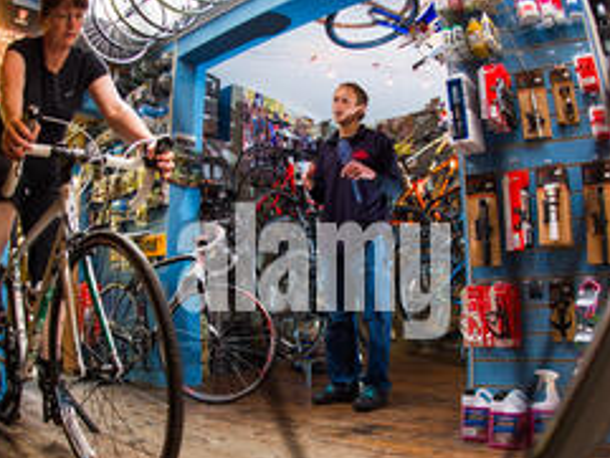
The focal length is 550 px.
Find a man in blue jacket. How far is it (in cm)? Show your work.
Location: (358, 203)
Edges: (350, 82), (363, 411)
Size in pixels = √((363 - 350)² + (411 - 82)²) = 329 px
Actual size ≈ 165.1 cm
Depth = focal length × actual size / size in pixels = 550 × 165.1 / 329 = 276.0 cm
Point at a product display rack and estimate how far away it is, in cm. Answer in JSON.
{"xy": [542, 165], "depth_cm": 276.0}
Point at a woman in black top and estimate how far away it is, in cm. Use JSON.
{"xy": [13, 135], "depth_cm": 237.9}
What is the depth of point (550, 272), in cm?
269.0
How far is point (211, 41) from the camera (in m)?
2.585
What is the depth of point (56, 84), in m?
2.352
